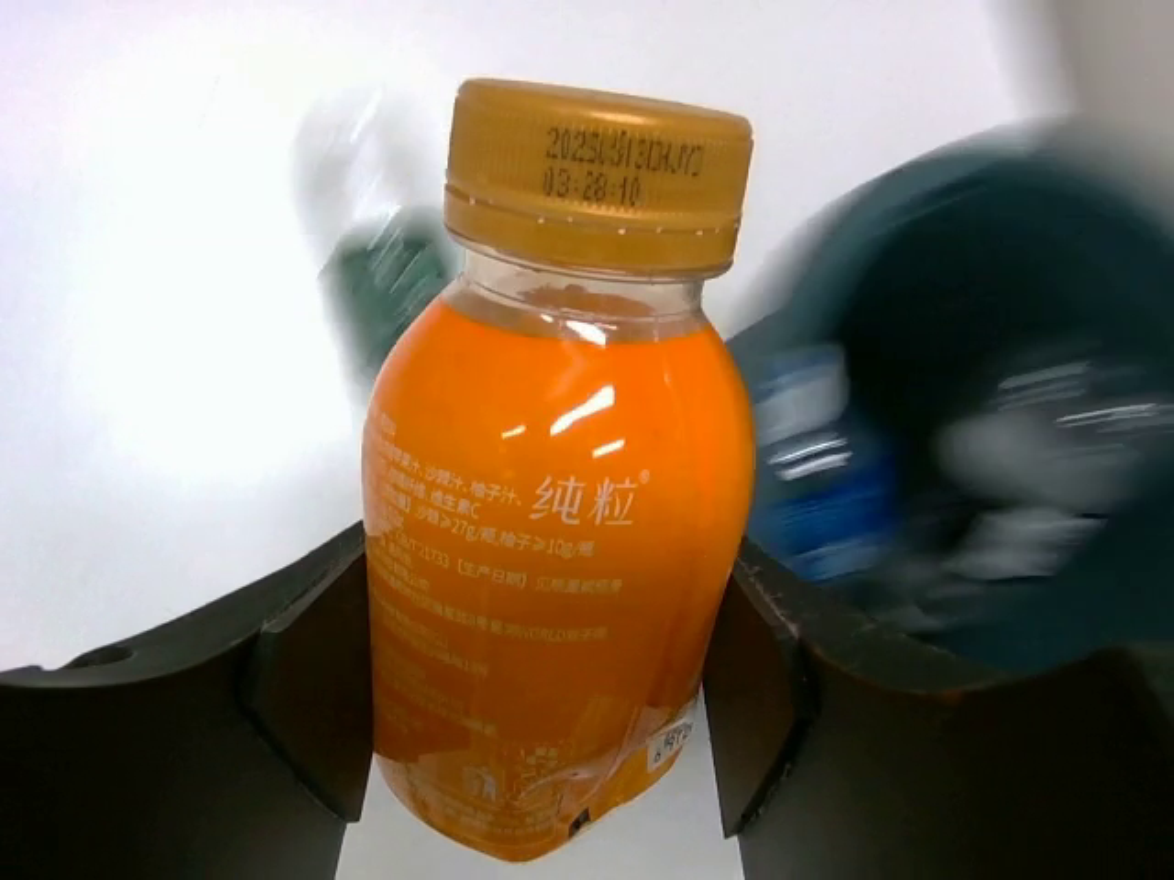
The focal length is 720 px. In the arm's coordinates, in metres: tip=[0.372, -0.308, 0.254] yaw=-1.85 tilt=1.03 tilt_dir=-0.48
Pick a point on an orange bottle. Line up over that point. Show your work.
Orange bottle: pixel (560, 439)
Going straight down, the gripper lands at: (547, 527)
Offset right in the image ≈ -0.017 m
Offset up in the image ≈ 0.010 m
Image right, in the arm's axes = (cos(yaw), sin(yaw)) = (cos(-1.85), sin(-1.85)) = (-0.276, -0.961)
Image up, in the arm's axes = (-sin(yaw), cos(yaw)) = (0.961, -0.276)
Move = offset right · image right + offset up · image up = -0.017 · (-0.276, -0.961) + 0.010 · (0.961, -0.276) = (0.014, 0.014) m
Goal = tip + move = (0.372, -0.308) + (0.014, 0.014) = (0.386, -0.294) m
Distance to move = √(0.014² + 0.014²) = 0.01980 m
Lined up to begin with (within 0.02 m)? 0.01980 < 0.02, so yes
